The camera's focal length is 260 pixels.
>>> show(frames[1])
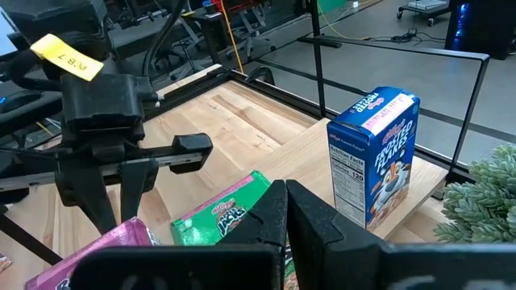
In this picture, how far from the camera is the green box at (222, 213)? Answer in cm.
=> 16.5
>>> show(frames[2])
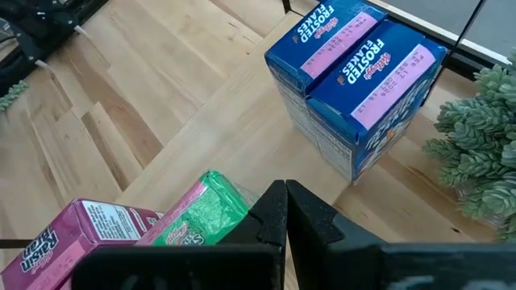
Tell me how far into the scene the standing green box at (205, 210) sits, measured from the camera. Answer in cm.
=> 14.7
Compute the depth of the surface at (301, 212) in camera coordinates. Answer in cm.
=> 7.7
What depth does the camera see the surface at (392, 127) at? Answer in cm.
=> 18.3
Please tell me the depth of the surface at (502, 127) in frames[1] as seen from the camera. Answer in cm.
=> 164.7
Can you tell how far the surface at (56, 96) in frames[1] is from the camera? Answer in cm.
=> 88.7
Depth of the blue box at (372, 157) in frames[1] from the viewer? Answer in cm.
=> 20.7
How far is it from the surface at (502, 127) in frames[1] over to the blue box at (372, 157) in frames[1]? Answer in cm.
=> 203.5
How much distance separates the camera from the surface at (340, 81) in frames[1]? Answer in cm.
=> 263.6
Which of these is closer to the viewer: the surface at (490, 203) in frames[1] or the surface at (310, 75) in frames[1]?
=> surface at (490, 203) in frames[1]
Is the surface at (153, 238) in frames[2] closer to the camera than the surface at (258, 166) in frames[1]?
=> yep
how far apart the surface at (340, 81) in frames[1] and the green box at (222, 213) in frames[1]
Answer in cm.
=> 268.8
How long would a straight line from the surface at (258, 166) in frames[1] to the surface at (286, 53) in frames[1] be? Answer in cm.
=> 349.7
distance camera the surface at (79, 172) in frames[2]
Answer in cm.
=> 42.3
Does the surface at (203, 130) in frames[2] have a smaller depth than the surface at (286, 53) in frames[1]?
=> yep
